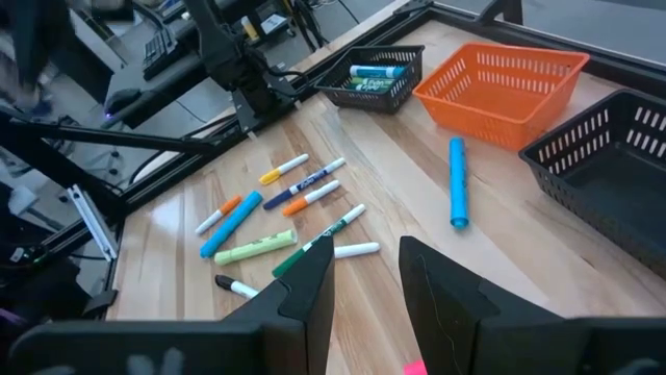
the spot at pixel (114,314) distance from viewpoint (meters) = 0.492
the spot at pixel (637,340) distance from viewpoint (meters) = 0.035
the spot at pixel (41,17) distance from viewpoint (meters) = 0.253
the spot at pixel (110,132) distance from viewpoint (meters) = 0.579
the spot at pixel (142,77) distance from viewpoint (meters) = 1.056
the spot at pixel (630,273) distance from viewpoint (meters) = 0.256
